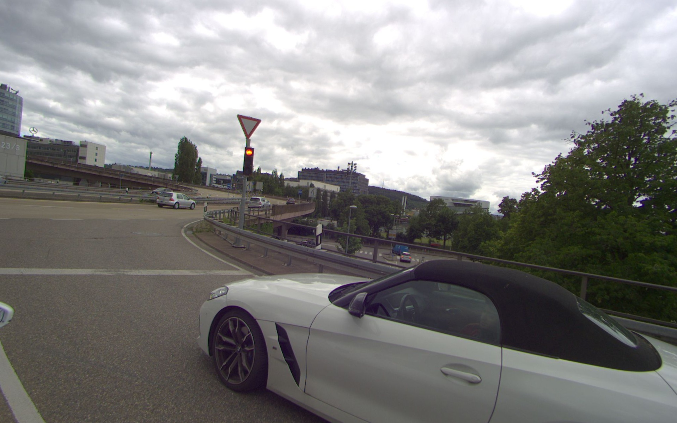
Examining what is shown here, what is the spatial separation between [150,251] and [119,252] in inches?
28.2

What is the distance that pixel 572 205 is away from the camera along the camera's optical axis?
16464mm

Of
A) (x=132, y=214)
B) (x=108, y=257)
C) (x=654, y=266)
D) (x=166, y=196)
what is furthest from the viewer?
(x=166, y=196)

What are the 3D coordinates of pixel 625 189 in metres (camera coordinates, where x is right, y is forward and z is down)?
(13.02, 15.87, -1.40)

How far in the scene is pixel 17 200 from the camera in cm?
2121

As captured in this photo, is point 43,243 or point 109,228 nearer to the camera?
point 43,243

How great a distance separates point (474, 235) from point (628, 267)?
4010cm

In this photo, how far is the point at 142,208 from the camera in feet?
91.2

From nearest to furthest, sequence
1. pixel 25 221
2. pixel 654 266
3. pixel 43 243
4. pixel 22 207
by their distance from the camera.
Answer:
pixel 43 243, pixel 654 266, pixel 25 221, pixel 22 207

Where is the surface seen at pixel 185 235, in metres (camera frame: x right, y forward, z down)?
(-6.32, 14.24, 0.57)

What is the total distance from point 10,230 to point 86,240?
2.22 metres

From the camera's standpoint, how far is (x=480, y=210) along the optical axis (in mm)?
59658

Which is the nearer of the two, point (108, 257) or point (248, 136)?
point (108, 257)

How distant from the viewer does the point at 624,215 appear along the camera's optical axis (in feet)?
48.2

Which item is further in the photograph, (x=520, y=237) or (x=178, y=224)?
(x=520, y=237)

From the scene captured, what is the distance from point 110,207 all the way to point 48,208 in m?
6.50

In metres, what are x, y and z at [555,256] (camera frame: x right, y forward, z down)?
(8.59, 13.86, 1.37)

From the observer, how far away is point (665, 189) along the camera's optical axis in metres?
12.7

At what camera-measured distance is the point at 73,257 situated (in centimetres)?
724

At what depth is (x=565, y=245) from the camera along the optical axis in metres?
16.3

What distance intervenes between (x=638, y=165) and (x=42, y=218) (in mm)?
23414

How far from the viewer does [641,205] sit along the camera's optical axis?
51.3ft

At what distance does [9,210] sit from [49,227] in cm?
578
